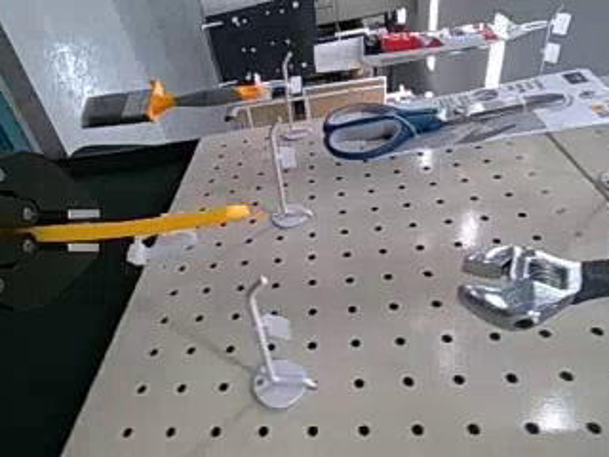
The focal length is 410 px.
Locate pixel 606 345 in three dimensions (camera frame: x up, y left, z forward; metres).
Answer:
(-0.069, -0.177, 0.258)

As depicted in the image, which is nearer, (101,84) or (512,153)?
(512,153)

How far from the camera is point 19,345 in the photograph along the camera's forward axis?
0.333 metres

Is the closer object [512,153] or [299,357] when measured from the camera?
[299,357]

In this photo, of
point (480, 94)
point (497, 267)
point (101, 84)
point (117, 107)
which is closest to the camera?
point (497, 267)

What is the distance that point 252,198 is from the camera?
1.406 ft

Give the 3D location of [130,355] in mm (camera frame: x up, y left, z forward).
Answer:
(-93, 128, 291)

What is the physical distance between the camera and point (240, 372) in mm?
270

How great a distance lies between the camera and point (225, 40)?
414.9 centimetres

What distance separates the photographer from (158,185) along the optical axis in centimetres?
51.4

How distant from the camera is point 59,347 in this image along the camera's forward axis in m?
0.327

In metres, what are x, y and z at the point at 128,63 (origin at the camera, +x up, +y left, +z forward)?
(1.123, 1.198, 2.694)

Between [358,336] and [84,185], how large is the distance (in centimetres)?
45.3

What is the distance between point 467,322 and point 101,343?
0.280 metres

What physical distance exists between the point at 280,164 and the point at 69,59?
228.0 cm

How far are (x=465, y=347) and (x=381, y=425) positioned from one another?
75mm

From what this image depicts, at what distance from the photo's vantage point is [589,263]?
0.192 metres

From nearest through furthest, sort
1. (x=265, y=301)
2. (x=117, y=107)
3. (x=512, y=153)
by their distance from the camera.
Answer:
(x=265, y=301) < (x=512, y=153) < (x=117, y=107)

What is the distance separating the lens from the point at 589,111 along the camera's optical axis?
0.995ft

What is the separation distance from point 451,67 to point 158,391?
4764 mm

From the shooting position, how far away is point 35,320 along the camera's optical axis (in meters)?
0.353

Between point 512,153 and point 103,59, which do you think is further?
point 103,59

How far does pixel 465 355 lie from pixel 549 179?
0.211 m
